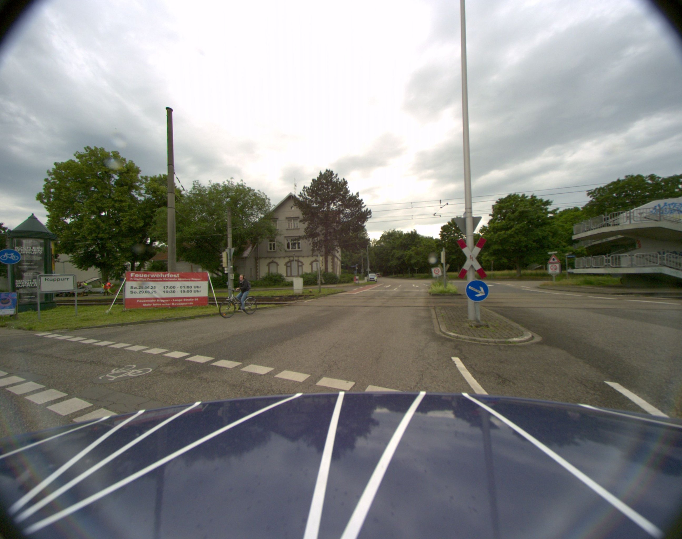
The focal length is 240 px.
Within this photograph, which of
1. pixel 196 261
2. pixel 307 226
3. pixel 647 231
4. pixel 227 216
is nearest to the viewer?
pixel 647 231

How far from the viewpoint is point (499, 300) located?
13649 mm

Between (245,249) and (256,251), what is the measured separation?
5.68 metres

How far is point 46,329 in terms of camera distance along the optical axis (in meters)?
8.39

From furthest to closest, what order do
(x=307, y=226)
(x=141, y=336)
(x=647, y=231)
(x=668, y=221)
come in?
(x=307, y=226) → (x=647, y=231) → (x=668, y=221) → (x=141, y=336)

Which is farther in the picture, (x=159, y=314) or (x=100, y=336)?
(x=159, y=314)

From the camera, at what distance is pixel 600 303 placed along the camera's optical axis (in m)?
11.7

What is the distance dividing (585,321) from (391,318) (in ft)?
19.7

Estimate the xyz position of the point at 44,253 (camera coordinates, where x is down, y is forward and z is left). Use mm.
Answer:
(-1023, 13143, 16358)

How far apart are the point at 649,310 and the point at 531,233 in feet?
98.1

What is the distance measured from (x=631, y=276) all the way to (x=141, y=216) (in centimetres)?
5743

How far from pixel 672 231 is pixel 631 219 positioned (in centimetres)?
302

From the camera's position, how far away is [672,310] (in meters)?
9.48

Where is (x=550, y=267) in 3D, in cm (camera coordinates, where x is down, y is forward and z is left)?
(-40, 2244, -1949)

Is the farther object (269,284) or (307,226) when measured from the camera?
(307,226)

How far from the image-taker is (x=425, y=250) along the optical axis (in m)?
59.1

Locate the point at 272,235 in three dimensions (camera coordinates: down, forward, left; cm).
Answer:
(-516, 3397, 983)

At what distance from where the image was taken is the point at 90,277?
161 feet

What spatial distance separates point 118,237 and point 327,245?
32.3 meters

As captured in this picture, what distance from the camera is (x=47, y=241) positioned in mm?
13268

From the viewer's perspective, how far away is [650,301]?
1178cm

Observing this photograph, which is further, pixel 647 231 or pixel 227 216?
pixel 227 216

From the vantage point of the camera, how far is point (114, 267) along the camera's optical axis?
124 feet
